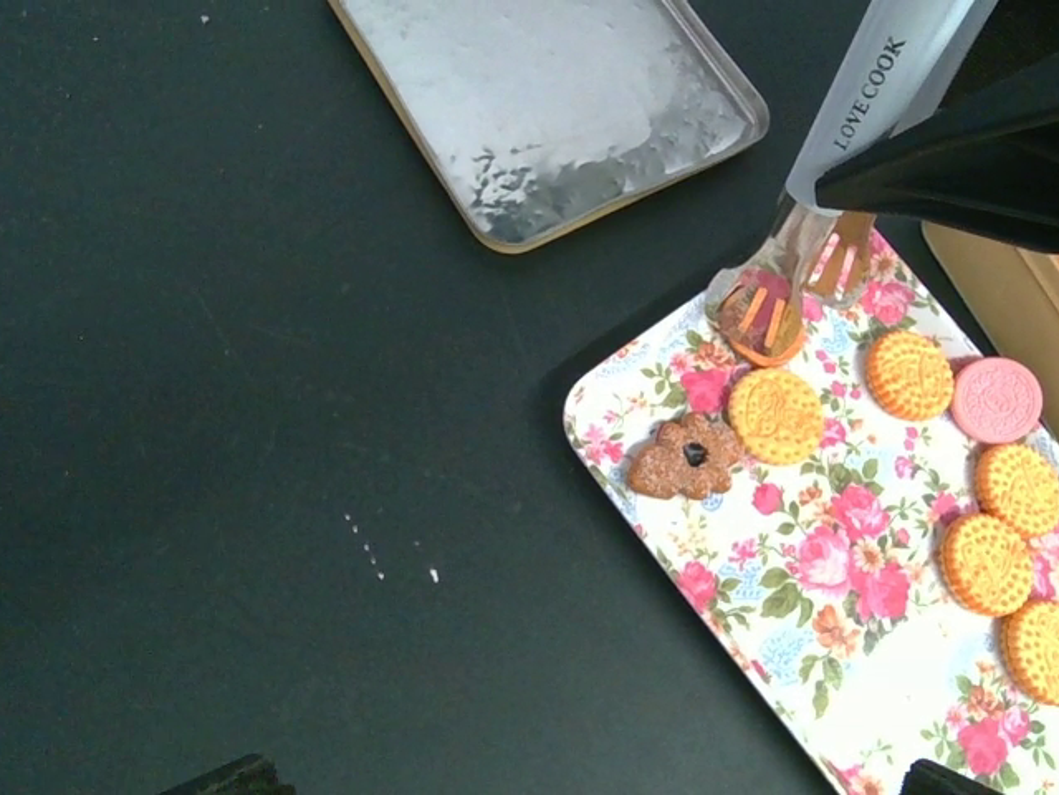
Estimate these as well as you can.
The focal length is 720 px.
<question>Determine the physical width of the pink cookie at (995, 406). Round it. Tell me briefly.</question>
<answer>Maybe 4 cm.</answer>
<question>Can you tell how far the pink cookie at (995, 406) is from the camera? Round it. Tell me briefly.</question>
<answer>Looks like 37 cm.</answer>
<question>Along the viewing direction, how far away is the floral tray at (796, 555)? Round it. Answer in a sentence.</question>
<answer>It's about 33 cm away.</answer>
